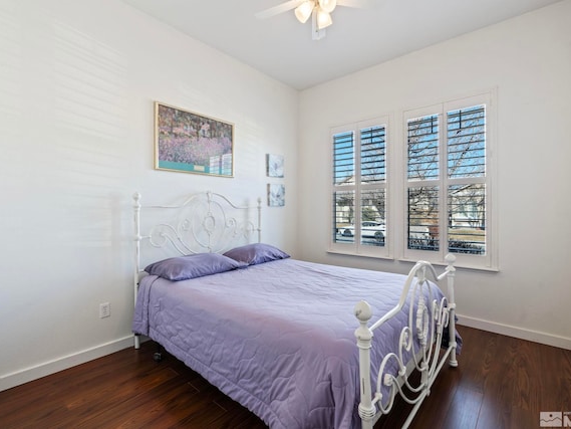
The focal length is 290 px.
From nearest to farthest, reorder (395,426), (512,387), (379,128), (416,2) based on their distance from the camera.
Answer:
(395,426) < (512,387) < (416,2) < (379,128)

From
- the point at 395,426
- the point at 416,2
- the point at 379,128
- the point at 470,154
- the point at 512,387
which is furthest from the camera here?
the point at 379,128

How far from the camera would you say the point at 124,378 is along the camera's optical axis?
1953mm

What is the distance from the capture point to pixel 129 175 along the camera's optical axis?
2402mm

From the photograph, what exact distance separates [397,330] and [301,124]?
10.6ft

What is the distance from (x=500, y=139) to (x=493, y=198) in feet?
1.77

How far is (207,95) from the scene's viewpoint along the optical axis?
296 cm

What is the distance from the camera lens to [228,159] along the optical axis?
3.14 meters

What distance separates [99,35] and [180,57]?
27.3 inches

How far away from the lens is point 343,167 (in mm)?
3678

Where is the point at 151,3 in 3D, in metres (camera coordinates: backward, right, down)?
(-2.37, -1.12, -1.75)

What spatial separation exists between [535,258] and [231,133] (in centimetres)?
310

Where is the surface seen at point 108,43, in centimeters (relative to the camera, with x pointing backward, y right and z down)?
(-228, -142, -137)

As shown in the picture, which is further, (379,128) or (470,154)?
(379,128)

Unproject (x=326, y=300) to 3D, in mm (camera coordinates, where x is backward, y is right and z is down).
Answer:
(-1786, 253, 533)

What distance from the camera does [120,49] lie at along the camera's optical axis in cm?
235

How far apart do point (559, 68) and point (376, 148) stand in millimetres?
1593

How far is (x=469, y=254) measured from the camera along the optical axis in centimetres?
283

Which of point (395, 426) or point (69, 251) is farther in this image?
point (69, 251)

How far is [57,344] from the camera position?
203cm

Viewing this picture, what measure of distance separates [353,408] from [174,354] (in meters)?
1.29

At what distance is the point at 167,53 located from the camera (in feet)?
8.69

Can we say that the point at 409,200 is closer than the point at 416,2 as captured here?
No
